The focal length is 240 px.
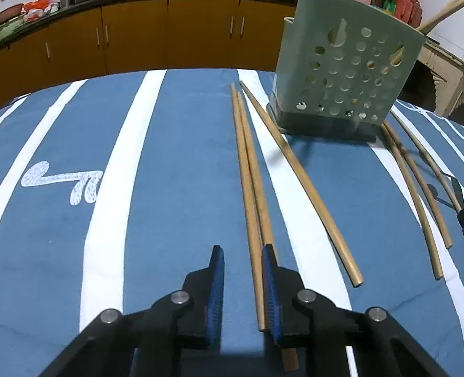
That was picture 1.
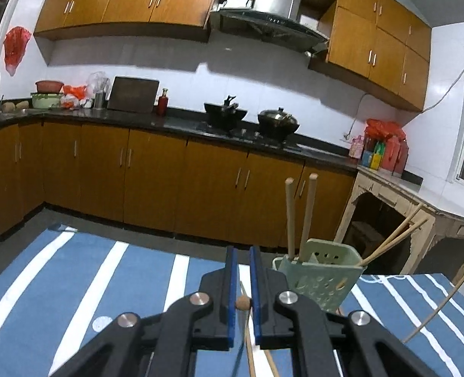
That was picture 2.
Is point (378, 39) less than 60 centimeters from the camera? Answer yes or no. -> No
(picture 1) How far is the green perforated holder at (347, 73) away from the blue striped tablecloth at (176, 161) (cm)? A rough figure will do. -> About 17 centimeters
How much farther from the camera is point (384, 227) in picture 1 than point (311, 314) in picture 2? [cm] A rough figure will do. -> 9 centimeters
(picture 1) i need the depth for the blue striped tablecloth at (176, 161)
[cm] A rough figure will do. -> About 18 centimeters
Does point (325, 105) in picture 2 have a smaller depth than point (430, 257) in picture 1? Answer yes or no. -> No
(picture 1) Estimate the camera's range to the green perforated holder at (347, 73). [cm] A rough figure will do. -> About 17 centimeters
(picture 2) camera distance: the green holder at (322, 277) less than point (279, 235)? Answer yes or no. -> Yes
